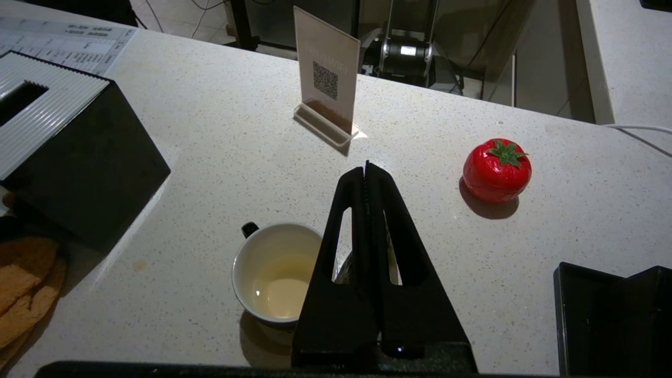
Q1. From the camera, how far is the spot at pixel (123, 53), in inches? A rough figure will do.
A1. 24 in

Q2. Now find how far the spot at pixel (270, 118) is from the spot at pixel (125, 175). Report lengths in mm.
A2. 215 mm

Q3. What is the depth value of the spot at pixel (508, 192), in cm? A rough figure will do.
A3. 40 cm

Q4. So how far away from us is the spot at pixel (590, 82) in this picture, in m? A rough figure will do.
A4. 0.62 m

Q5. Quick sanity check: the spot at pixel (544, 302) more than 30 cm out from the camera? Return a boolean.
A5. true

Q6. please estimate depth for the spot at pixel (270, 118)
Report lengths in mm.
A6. 520 mm

